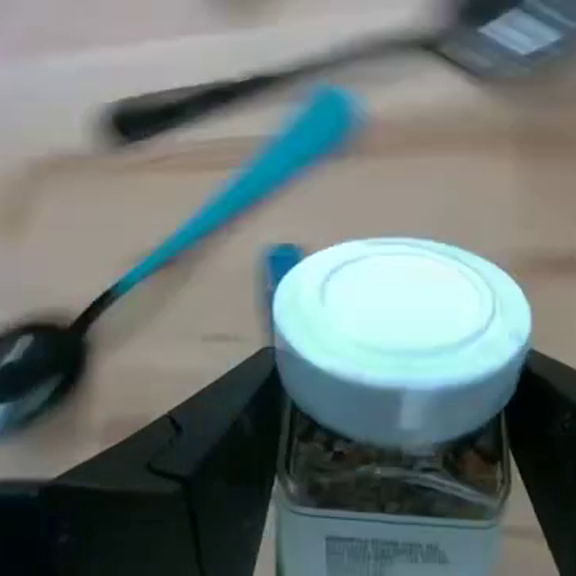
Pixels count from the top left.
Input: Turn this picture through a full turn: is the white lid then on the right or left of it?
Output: right
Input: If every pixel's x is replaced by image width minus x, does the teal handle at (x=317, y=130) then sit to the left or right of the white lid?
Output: right
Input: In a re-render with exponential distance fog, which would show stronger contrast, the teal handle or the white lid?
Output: the white lid
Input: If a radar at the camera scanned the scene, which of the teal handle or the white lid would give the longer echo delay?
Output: the teal handle
